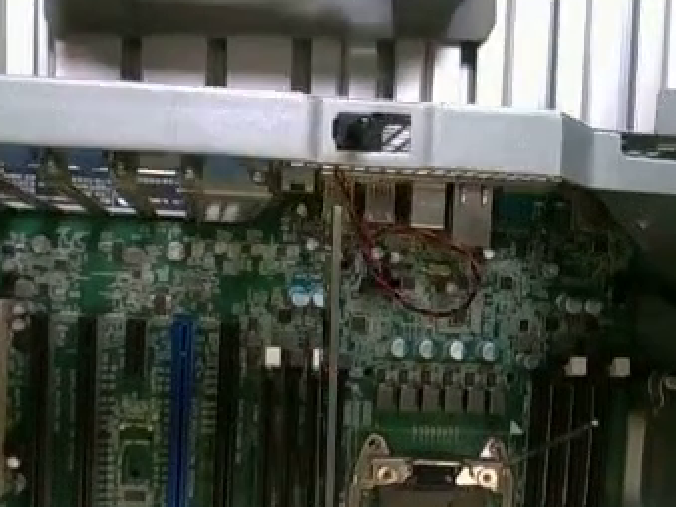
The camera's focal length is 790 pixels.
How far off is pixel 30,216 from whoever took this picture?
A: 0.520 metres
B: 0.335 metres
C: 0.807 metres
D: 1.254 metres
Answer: B
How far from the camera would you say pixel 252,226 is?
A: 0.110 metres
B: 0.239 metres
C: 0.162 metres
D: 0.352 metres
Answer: D
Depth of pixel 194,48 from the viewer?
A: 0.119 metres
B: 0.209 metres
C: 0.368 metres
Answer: C
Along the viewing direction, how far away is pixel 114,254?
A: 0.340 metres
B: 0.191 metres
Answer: A
